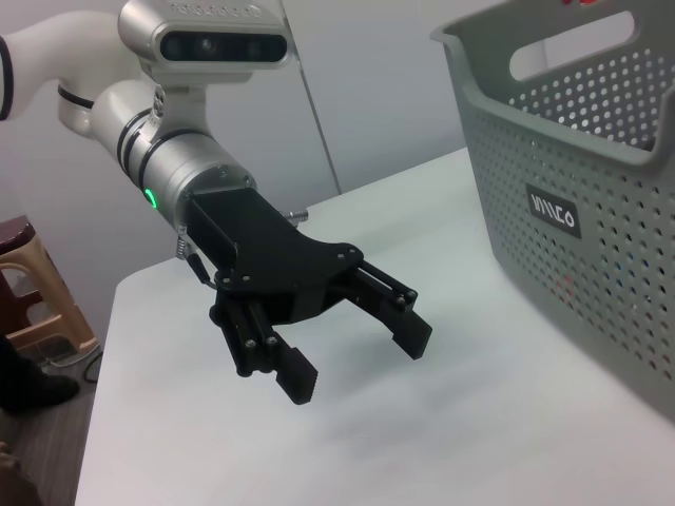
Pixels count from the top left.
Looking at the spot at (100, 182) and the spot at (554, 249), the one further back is the spot at (100, 182).
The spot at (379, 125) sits 82.5 cm from the camera.
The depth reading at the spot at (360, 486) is 37.1 cm.
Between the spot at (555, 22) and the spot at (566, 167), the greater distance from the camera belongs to the spot at (555, 22).
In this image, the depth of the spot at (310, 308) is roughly 35.5 cm.
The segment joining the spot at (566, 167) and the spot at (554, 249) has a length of 7.0 cm.
